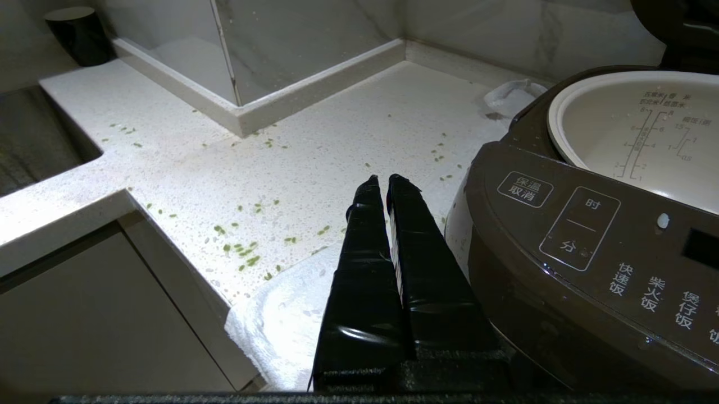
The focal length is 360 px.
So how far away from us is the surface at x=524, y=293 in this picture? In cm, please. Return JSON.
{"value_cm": 14.7}
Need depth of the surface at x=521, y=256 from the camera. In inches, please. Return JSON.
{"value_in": 6.0}
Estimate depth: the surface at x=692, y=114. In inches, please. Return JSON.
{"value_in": 12.8}
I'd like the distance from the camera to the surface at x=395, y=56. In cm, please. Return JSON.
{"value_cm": 76.5}
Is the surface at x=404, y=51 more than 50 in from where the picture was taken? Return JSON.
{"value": false}
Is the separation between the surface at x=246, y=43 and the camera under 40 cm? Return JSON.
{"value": false}
